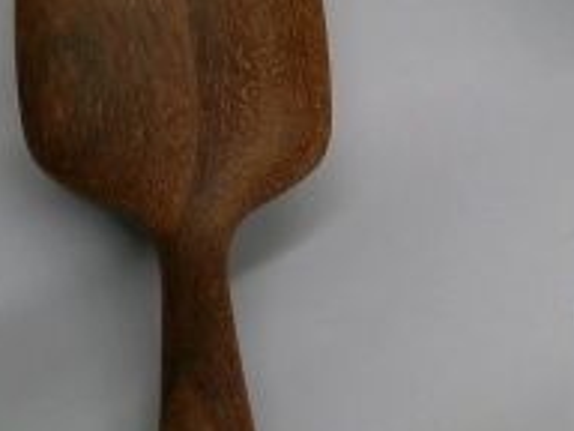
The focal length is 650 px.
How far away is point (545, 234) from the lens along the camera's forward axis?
0.22 meters

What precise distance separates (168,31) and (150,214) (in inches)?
1.77

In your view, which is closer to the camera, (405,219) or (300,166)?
(300,166)

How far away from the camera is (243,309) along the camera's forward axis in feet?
0.60

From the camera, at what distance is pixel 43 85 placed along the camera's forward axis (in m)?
0.15

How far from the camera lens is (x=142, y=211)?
153 mm

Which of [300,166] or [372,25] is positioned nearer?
[300,166]

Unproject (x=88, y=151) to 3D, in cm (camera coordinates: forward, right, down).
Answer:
(15.1, -4.8, -1.5)

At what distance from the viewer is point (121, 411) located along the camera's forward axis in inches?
6.61

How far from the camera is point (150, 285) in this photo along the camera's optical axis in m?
0.18

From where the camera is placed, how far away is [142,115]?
0.501 feet

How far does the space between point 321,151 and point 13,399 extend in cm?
10.3

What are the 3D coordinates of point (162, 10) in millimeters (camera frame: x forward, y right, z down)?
(156, -31, -50)

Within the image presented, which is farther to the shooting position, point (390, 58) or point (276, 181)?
point (390, 58)

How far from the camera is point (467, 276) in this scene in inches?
8.12

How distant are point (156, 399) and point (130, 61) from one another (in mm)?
88

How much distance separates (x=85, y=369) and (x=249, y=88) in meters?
0.09

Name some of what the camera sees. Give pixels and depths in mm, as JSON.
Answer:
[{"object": "hairbrush", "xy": [174, 40], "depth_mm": 156}]
